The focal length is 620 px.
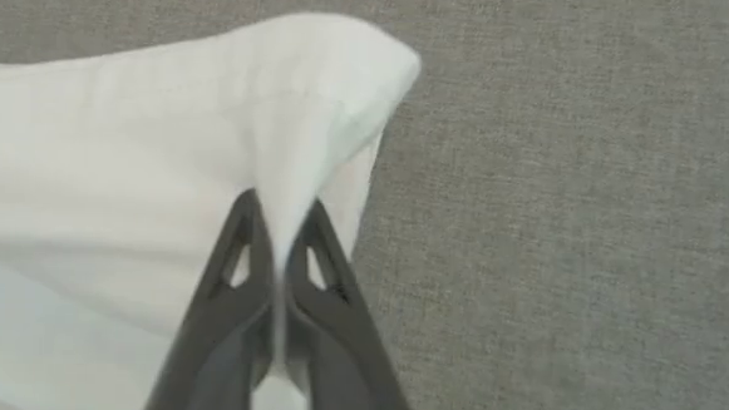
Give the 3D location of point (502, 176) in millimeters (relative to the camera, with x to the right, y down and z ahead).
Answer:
(40, -9, 193)

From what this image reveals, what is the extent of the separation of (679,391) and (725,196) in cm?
5.4

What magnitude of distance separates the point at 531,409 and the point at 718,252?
6.3 cm

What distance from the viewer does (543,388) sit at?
0.561 ft

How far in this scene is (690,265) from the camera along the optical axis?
0.579ft

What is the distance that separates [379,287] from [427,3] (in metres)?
0.103

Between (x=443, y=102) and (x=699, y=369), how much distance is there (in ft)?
0.322

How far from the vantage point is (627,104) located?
19.5 centimetres

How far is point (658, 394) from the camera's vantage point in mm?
167

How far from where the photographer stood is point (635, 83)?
0.197 m

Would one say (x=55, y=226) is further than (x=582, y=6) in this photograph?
No

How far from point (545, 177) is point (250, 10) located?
12.3cm

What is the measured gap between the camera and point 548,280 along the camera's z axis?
180 millimetres

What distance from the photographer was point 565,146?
0.635 ft

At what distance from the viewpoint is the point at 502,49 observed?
0.209 m

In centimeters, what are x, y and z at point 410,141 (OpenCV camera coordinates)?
(1.5, -2.1, 20.2)

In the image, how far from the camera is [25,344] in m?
0.191

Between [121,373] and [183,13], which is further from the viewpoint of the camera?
[183,13]

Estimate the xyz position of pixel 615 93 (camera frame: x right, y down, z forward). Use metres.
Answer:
(0.074, -0.034, 0.197)

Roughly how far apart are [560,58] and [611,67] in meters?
0.015
